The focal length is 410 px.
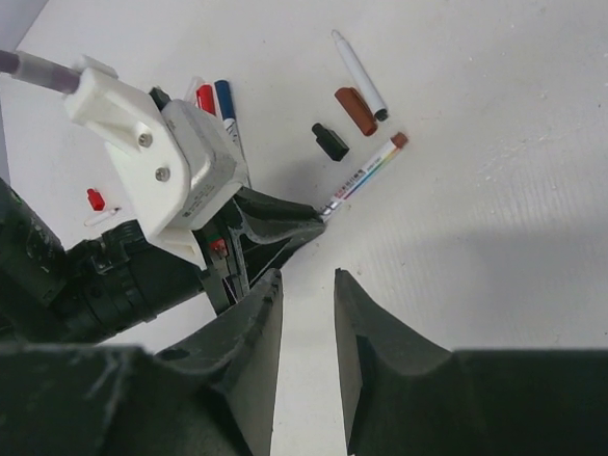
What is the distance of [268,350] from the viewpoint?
0.323 feet

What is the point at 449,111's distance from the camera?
259 millimetres

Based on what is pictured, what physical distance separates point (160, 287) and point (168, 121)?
103 millimetres

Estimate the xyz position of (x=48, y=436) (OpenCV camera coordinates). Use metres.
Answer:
(-0.019, 0.016, 0.030)

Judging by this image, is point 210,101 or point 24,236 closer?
point 24,236

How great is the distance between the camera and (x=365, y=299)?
0.109 m

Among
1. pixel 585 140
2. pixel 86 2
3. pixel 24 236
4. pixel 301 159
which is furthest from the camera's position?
pixel 86 2

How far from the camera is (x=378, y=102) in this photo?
0.283m

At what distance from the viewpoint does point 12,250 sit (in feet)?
0.546

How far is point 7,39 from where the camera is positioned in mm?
731

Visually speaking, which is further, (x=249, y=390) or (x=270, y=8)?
(x=270, y=8)

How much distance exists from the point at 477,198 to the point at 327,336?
6.15 inches

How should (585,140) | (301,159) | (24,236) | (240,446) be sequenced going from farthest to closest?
(301,159) > (585,140) > (24,236) > (240,446)

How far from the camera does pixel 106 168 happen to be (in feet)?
1.763

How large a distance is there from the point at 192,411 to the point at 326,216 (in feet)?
0.900

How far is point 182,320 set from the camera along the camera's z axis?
0.443m

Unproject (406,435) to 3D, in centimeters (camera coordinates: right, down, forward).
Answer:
(1.4, 2.8, 5.3)

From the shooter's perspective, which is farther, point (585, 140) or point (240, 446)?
point (585, 140)

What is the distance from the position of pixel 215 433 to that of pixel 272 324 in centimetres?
5.1

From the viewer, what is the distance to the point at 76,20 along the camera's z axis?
1.921 ft

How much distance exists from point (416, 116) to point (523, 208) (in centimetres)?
9.2

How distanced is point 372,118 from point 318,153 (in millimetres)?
54

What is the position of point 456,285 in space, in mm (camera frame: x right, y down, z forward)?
(99, 37, 259)
